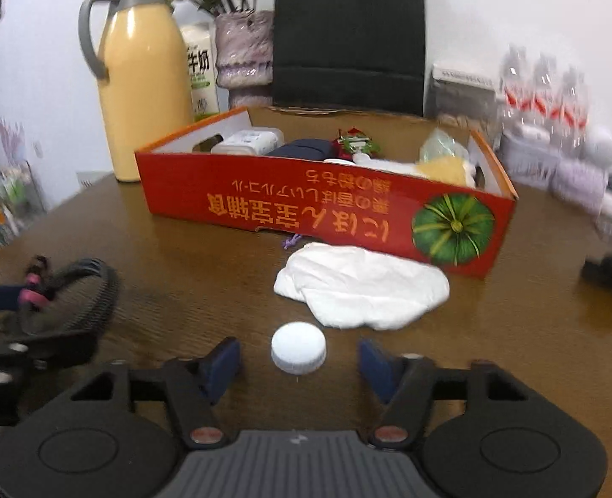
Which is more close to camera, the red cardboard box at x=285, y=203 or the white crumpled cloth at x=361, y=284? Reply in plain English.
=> Of the red cardboard box at x=285, y=203 and the white crumpled cloth at x=361, y=284, the lower depth value goes to the white crumpled cloth.
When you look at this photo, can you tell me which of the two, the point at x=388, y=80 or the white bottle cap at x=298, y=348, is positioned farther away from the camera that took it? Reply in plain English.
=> Of the point at x=388, y=80 and the white bottle cap at x=298, y=348, the more remote from the camera is the point at x=388, y=80.
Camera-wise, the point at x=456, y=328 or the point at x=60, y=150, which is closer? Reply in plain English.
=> Looking at the point at x=456, y=328 and the point at x=60, y=150, what sits nearer the lens is the point at x=456, y=328.
